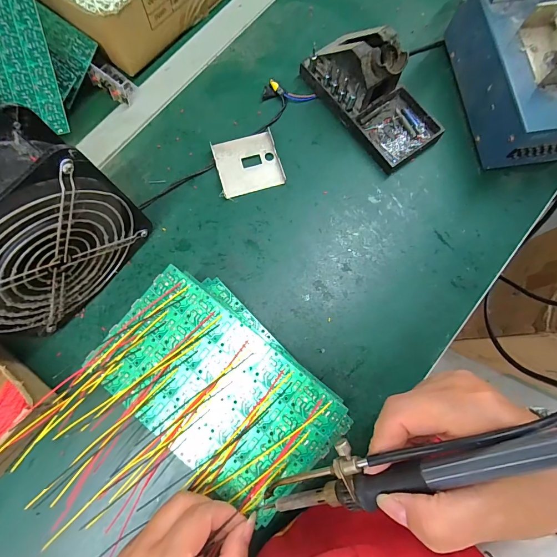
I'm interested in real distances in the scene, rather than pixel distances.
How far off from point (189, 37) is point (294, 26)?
13.4 cm

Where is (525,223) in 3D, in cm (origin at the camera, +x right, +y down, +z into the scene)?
(26.6, -5.9, 35.6)

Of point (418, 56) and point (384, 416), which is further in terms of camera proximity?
point (418, 56)

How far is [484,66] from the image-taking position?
34.5 cm

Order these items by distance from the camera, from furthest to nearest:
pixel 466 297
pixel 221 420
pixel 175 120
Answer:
1. pixel 175 120
2. pixel 466 297
3. pixel 221 420

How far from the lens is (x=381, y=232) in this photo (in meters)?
0.353

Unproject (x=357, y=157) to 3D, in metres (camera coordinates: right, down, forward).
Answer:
(0.089, -0.136, 0.371)

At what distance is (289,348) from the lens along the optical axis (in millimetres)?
325

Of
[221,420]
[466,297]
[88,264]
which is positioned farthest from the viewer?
[466,297]

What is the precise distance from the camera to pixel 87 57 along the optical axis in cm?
37.3

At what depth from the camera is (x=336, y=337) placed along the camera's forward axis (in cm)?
32.8

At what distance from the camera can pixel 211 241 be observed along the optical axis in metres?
0.349

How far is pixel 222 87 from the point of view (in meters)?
0.394

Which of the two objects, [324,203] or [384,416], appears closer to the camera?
[384,416]

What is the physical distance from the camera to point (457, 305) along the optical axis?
33.4cm

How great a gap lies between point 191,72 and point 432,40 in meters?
0.301

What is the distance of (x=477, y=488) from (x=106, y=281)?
336mm

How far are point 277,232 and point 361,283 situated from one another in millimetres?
104

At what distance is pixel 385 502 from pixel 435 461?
33mm

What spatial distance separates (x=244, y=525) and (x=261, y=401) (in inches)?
3.03

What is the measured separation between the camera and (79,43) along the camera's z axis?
0.379m

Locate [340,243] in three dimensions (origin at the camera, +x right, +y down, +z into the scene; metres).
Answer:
(0.066, -0.037, 0.348)
